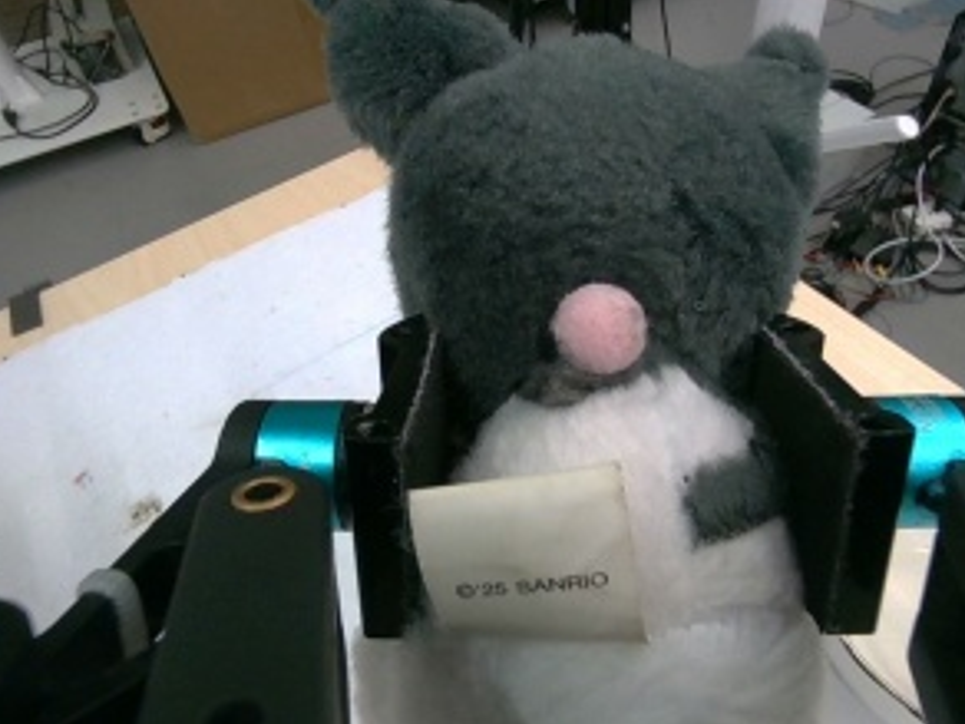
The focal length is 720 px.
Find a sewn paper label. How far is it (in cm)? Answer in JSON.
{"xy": [527, 557], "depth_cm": 6.9}
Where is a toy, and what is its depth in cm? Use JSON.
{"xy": [603, 166], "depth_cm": 7.9}
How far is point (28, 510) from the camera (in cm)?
39.1
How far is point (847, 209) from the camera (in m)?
1.387
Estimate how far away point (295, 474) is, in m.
0.072
